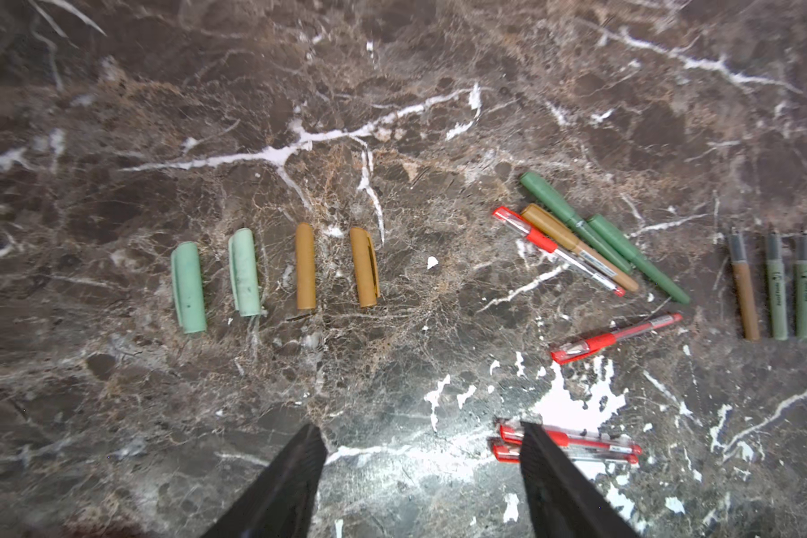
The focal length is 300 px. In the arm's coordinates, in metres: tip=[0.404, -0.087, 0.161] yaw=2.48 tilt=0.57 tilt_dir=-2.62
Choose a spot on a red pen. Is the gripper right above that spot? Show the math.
Red pen: pixel (578, 350)
Going straight down, the gripper lands at: (376, 346)
Gap right in the image ≈ 0.183 m
Gap up in the image ≈ -0.010 m
Image right, in the arm's axes = (cos(yaw), sin(yaw)) = (cos(2.48), sin(2.48)) = (-0.789, 0.614)
Image up, in the arm's axes = (-sin(yaw), cos(yaw)) = (-0.614, -0.789)
Move = gap right × image right + gap up × image up = 0.183 × (-0.789, 0.614) + (-0.010) × (-0.614, -0.789) = (-0.138, 0.120) m
Goal = tip + move = (0.404, -0.087) + (-0.138, 0.120) = (0.266, 0.033) m
Length of the move = √((-0.138)² + 0.120²) = 0.183 m
Lined up (within 0.02 m)? 0.183 ≥ 0.02, so no
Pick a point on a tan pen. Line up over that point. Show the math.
Tan pen: pixel (533, 214)
Going straight down, the gripper lands at: (376, 346)
Gap right in the image ≈ 0.136 m
Gap up in the image ≈ 0.104 m
Image right, in the arm's axes = (cos(yaw), sin(yaw)) = (cos(2.48), sin(2.48)) = (-0.789, 0.614)
Image up, in the arm's axes = (-sin(yaw), cos(yaw)) = (-0.614, -0.789)
Move = gap right × image right + gap up × image up = 0.136 × (-0.789, 0.614) + 0.104 × (-0.614, -0.789) = (-0.171, 0.001) m
Goal = tip + move = (0.404, -0.087) + (-0.171, 0.001) = (0.233, -0.086) m
Length of the move = √((-0.171)² + 0.001²) = 0.171 m
Already lined up (within 0.02 m)? 0.171 ≥ 0.02, so no
